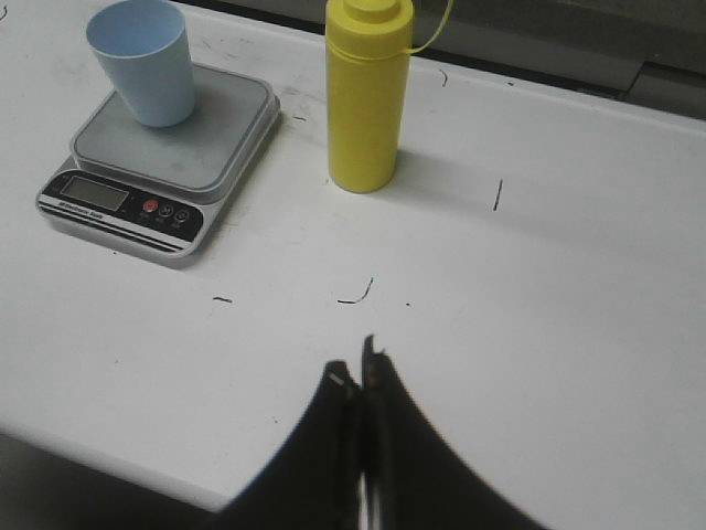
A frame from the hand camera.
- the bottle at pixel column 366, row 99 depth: 0.404 metres
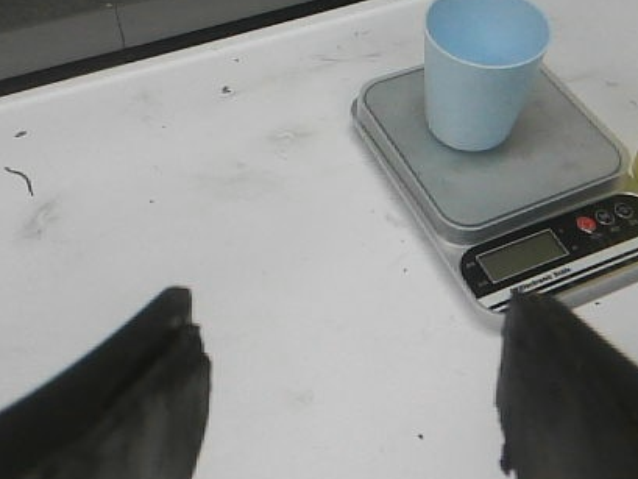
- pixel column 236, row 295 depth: 0.468 metres
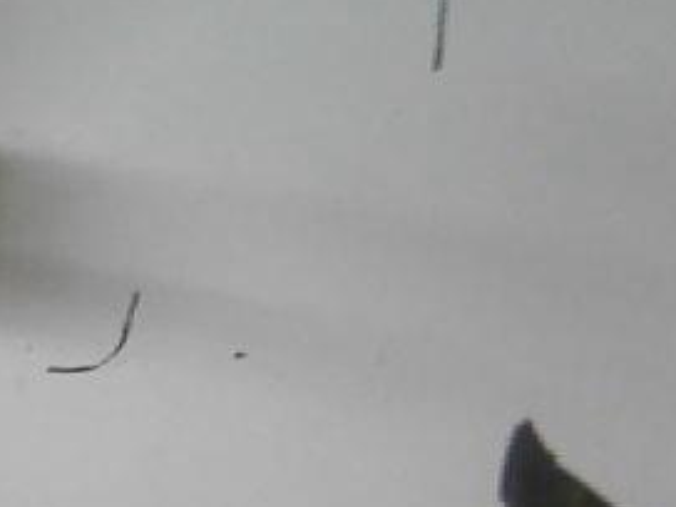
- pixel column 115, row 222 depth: 0.381 metres
